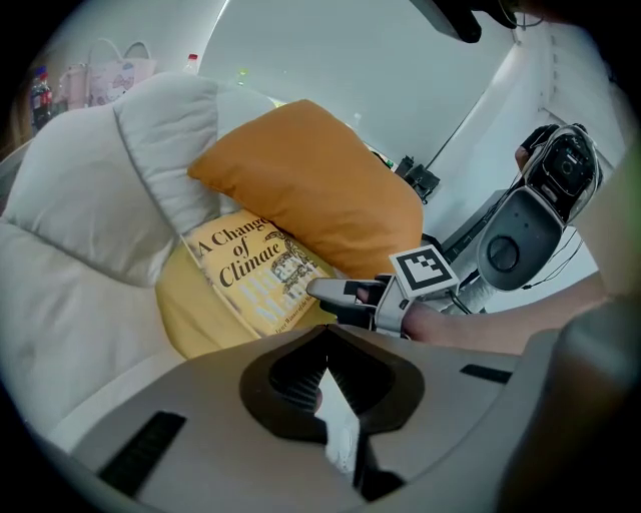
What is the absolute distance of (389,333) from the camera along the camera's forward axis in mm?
144

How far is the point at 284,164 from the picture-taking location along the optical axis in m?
0.242

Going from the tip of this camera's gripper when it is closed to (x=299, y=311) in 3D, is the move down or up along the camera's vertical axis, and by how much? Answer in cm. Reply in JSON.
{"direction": "down", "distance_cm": 3.7}

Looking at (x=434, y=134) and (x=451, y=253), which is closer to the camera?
(x=434, y=134)

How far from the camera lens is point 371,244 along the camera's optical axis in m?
0.286

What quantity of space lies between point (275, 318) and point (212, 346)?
3.99 inches

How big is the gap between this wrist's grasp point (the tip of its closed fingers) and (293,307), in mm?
135

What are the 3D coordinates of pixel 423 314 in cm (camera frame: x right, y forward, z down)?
(10.5, 13.9, 6.3)

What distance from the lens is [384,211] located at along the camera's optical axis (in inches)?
11.64

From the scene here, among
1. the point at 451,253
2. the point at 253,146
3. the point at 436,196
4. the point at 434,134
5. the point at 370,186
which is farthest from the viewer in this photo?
the point at 451,253

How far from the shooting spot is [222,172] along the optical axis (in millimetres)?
216

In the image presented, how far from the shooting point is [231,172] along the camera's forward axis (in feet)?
0.721

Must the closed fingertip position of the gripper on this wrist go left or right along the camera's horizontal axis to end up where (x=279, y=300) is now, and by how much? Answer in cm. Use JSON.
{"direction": "left", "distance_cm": 7.7}

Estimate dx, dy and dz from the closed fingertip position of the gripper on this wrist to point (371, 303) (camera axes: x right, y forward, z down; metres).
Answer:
(0.048, 0.062, 0.004)

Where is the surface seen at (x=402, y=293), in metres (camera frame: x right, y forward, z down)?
(0.083, 0.150, 0.041)

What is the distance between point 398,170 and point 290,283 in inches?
46.26

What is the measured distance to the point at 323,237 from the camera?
27.9 cm

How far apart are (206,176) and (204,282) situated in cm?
18.6

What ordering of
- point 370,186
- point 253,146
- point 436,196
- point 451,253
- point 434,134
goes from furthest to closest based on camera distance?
point 451,253
point 436,196
point 434,134
point 370,186
point 253,146

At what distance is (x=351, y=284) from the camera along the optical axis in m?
0.188

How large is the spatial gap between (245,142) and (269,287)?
0.266 metres

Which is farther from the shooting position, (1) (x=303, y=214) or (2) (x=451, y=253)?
(2) (x=451, y=253)

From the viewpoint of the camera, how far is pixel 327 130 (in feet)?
1.013

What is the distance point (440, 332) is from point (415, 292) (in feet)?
0.172

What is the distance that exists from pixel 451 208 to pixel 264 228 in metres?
2.151

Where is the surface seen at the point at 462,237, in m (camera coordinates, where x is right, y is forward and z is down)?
(1.435, 1.253, -0.180)

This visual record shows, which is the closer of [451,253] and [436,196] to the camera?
[436,196]
